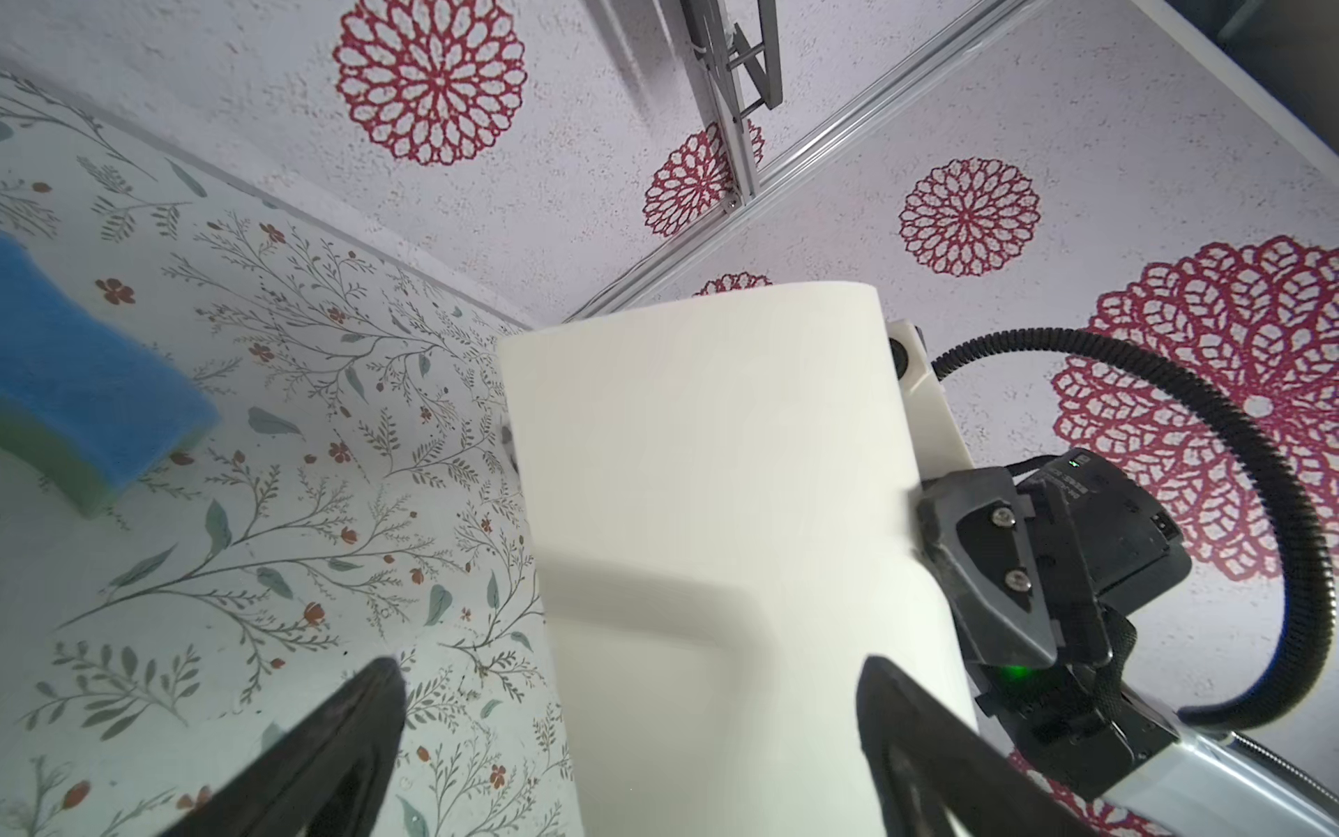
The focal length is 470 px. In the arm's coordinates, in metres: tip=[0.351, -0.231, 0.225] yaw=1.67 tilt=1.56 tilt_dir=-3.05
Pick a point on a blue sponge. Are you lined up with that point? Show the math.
Blue sponge: at (100, 408)
Where the gripper would land if it went straight down: below the image
Error right in the image ≈ -0.132 m
Error up in the image ≈ 0.130 m
Image right, in the arm's axes = (cos(yaw), sin(yaw)) = (cos(1.67), sin(1.67)) = (-0.099, 0.995)
Image up, in the arm's axes = (-sin(yaw), cos(yaw)) = (-0.995, -0.099)
Move = error right · image right + error up · image up = -0.132 · (-0.099, 0.995) + 0.130 · (-0.995, -0.099) = (-0.116, -0.144) m
Target = tip + move = (0.351, -0.231) + (-0.116, -0.144) = (0.235, -0.375) m
Distance to move = √((-0.116)² + (-0.144)²) = 0.185 m
Lined up (within 0.02 m)? 0.185 ≥ 0.02, so no
